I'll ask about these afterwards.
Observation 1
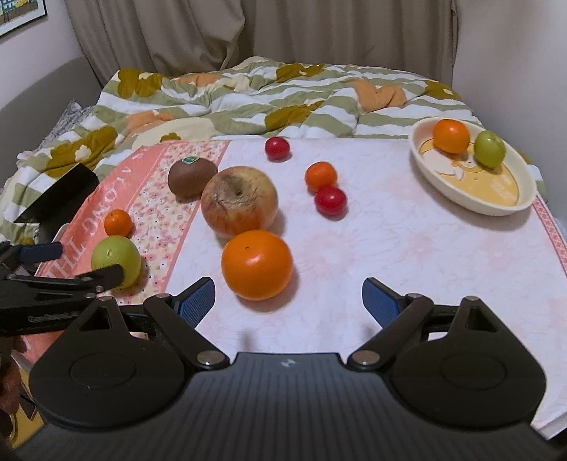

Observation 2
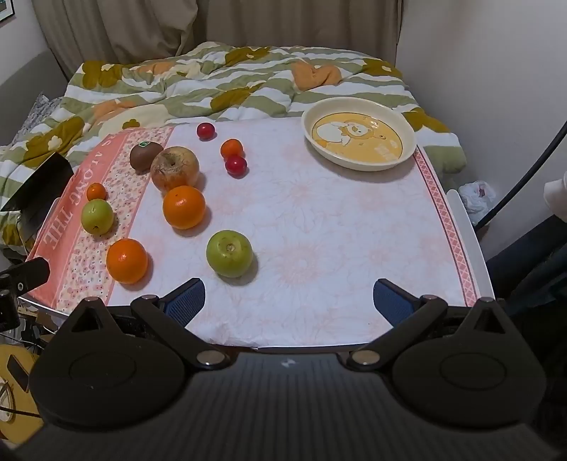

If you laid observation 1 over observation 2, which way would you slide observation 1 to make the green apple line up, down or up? down
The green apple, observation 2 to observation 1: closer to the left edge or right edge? right edge
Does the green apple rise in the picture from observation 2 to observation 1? yes
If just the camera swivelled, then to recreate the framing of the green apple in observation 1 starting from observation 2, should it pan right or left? left
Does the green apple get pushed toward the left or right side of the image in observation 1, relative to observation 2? right
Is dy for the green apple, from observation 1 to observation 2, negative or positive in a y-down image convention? positive
